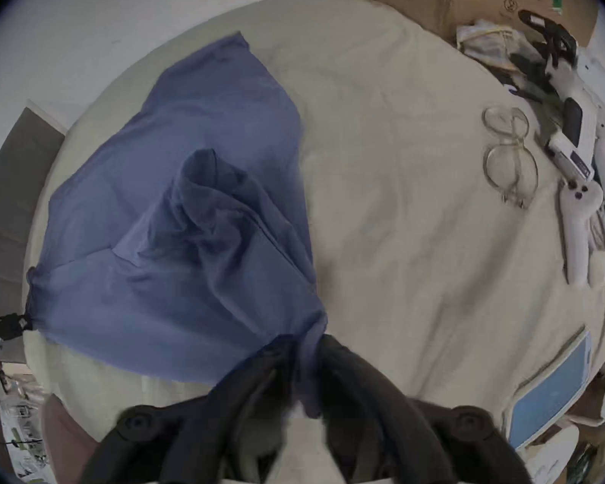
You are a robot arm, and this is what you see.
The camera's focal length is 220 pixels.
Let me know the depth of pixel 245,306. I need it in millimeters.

135

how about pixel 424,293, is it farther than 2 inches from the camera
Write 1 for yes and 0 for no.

1

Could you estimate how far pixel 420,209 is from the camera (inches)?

5.8

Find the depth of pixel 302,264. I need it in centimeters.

14.3

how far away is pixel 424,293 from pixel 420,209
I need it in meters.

0.063

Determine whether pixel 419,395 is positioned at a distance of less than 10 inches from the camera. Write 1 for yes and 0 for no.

1

